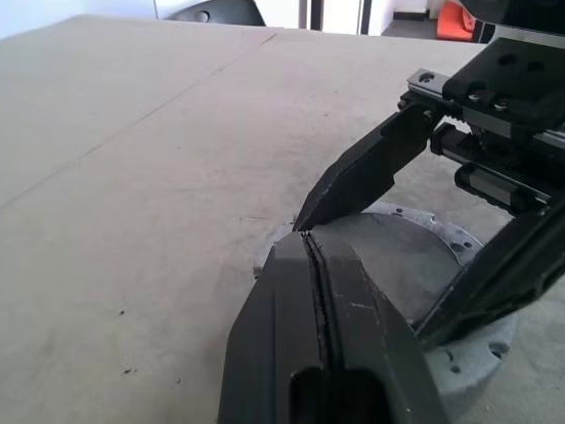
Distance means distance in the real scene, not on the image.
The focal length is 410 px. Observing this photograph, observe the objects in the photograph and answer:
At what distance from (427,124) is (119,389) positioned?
0.157 metres

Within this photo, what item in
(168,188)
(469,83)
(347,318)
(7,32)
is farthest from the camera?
(7,32)

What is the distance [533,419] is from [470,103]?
4.19 inches

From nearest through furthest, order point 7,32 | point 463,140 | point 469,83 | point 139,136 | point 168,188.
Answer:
point 469,83
point 463,140
point 168,188
point 139,136
point 7,32

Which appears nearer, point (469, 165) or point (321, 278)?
point (321, 278)

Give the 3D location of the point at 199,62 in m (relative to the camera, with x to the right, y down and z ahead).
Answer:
(-0.104, -0.185, 0.495)

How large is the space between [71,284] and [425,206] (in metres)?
0.192

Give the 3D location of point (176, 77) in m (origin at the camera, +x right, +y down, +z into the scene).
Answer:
(-0.121, -0.153, 0.454)

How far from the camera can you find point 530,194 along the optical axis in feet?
0.459

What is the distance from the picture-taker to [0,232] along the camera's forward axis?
0.232 m

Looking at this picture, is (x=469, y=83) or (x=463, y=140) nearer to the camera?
(x=469, y=83)

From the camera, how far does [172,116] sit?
362 millimetres

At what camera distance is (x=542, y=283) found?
111 millimetres

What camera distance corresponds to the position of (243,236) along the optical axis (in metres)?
0.219

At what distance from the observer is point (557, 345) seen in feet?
0.512

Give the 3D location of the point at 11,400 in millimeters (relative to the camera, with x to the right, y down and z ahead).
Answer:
(-102, 71, 146)

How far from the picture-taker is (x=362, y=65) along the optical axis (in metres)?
0.450

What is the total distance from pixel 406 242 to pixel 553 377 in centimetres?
7.0

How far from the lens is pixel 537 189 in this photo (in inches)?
5.34

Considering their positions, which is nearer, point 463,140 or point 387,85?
point 463,140

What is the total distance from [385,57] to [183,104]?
9.46 inches

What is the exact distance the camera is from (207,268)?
7.86 inches

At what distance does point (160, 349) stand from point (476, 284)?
0.395ft
